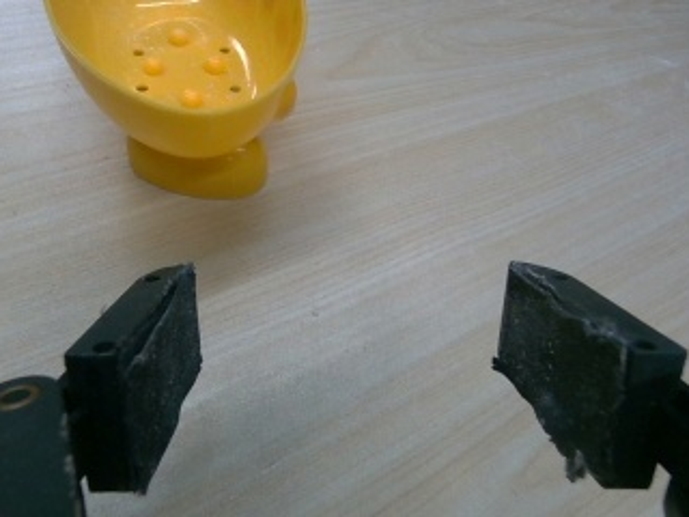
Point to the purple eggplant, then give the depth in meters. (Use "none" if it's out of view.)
none
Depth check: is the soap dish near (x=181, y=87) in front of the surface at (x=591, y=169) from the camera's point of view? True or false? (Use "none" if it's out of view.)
true
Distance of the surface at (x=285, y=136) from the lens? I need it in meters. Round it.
Estimated at 0.19m.
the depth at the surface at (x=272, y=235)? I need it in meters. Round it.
Maybe 0.16m.
